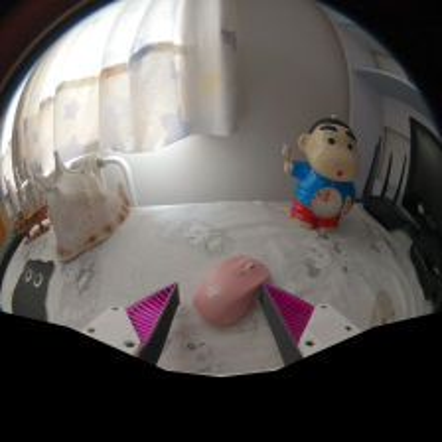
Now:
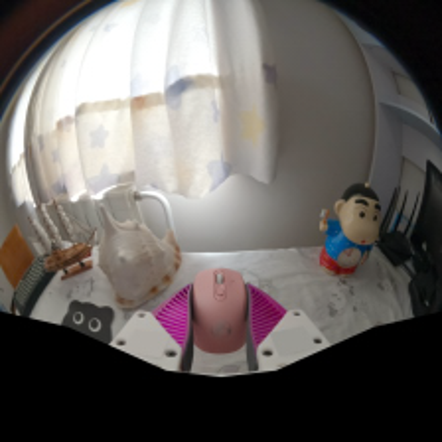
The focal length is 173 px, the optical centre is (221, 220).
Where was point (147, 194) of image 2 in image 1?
[109, 159]
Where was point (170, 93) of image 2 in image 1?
[133, 60]
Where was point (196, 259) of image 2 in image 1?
[143, 212]
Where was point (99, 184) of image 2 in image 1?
[67, 154]
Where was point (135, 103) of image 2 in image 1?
[103, 73]
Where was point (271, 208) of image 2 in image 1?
[238, 171]
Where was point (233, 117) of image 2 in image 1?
[194, 78]
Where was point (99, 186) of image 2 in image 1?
[67, 156]
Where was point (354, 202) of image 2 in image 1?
[319, 129]
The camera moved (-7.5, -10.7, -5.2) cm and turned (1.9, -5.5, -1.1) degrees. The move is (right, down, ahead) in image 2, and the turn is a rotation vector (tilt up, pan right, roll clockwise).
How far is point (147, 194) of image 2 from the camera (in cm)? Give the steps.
Same point in image 1: (109, 159)
Lens distortion: too large to triangulate
Depth: about 56.2 cm
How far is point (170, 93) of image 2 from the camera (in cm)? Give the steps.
Same point in image 1: (133, 60)
Lens distortion: too large to triangulate
Depth: about 32.8 cm
